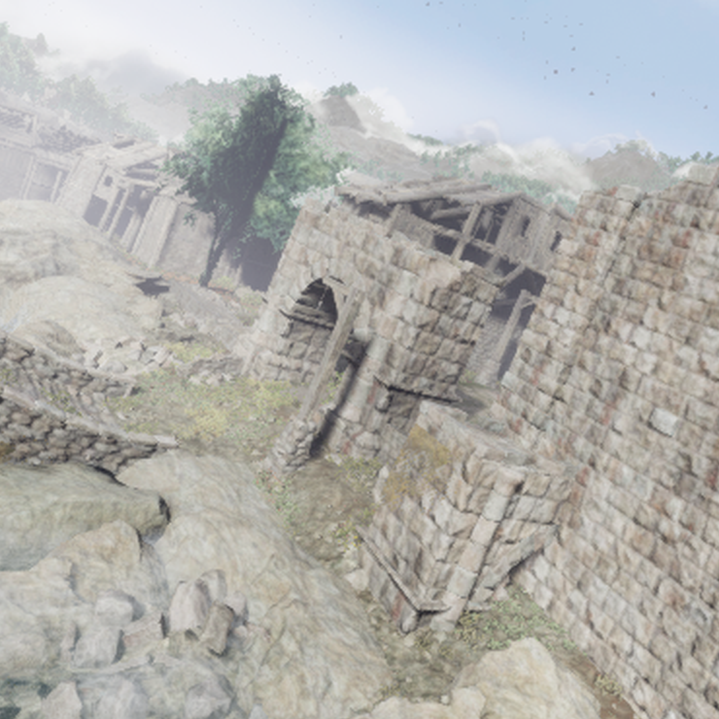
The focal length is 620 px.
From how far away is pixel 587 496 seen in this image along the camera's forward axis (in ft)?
40.0

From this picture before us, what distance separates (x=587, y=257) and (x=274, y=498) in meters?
8.99

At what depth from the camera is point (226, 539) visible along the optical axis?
1288cm

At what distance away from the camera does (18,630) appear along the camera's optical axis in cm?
984

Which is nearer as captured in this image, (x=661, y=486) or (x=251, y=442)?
(x=661, y=486)

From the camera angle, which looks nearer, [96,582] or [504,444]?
[96,582]

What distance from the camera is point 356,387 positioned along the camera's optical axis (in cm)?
1724

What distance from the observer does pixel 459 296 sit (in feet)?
55.2

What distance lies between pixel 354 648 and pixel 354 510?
3832 mm

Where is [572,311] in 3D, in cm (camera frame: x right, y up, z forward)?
(451, 104, 1284)

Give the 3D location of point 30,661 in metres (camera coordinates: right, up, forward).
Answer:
(-4.71, -4.29, 9.69)

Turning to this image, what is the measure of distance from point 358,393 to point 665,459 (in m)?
8.26

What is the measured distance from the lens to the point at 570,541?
40.4ft

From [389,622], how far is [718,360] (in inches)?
298

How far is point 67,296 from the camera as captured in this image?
83.6 ft

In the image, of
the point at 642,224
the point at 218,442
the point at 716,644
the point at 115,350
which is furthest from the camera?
the point at 115,350

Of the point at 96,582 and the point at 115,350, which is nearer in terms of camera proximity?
the point at 96,582

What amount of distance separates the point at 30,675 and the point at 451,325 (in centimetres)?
1177

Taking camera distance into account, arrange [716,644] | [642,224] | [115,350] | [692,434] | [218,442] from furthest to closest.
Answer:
1. [115,350]
2. [218,442]
3. [642,224]
4. [692,434]
5. [716,644]

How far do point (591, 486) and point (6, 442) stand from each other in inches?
465

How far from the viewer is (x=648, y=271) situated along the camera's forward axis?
39.2 feet

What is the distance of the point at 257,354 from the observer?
2128 centimetres

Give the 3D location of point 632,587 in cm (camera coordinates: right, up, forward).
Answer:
(483, -397, 1114)
